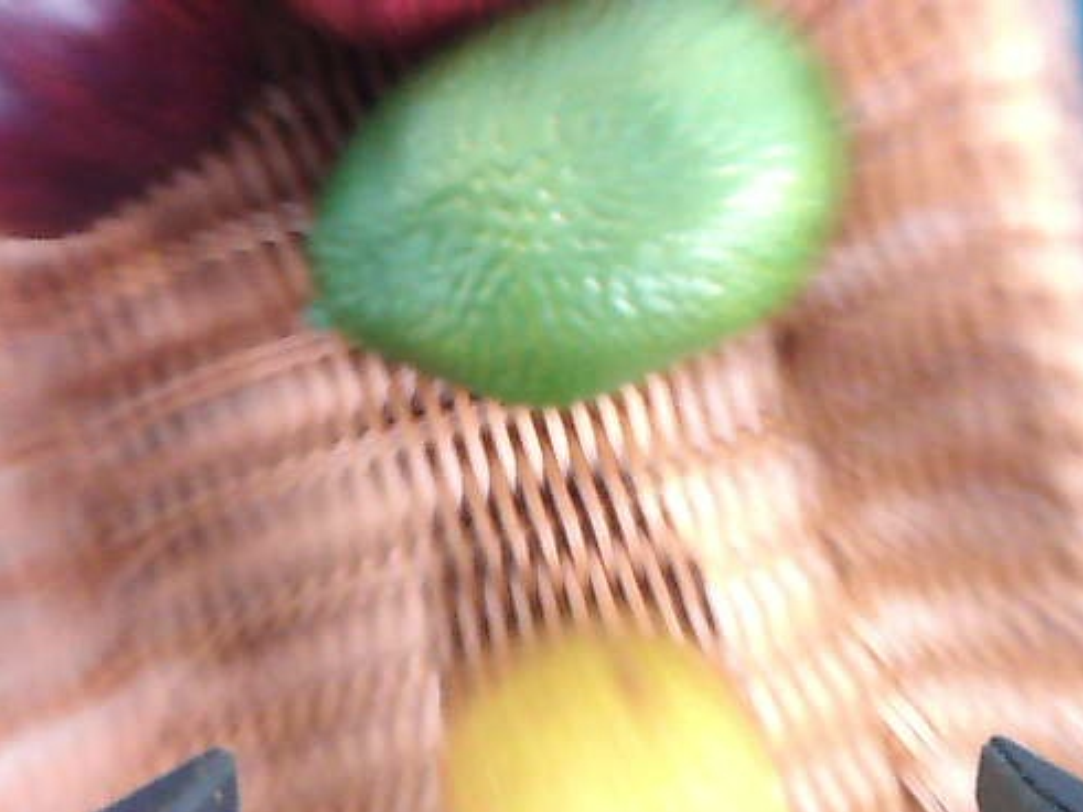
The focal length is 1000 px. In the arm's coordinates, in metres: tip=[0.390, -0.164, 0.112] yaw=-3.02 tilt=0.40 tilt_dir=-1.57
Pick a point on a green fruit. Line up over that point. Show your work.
Green fruit: at (576, 199)
Spot straight below the gripper: (607, 728)
Error right in the picture ≈ -0.005 m
Error up in the picture ≈ 0.078 m
Picture right, in the arm's axes = (cos(yaw), sin(yaw)) = (cos(-3.02), sin(-3.02)) = (-0.993, -0.121)
Picture up, in the arm's axes = (-sin(yaw), cos(yaw)) = (0.121, -0.993)
Move = error right × picture right + error up × picture up = -0.005 × (-0.993, -0.121) + 0.078 × (0.121, -0.993) = (0.014, -0.077) m
Goal = tip + move = (0.390, -0.164) + (0.014, -0.077) = (0.404, -0.241) m
Distance to move = √(0.014² + (-0.077)²) = 0.078 m
Already lined up (within 0.02 m)? 0.078 ≥ 0.02, so no
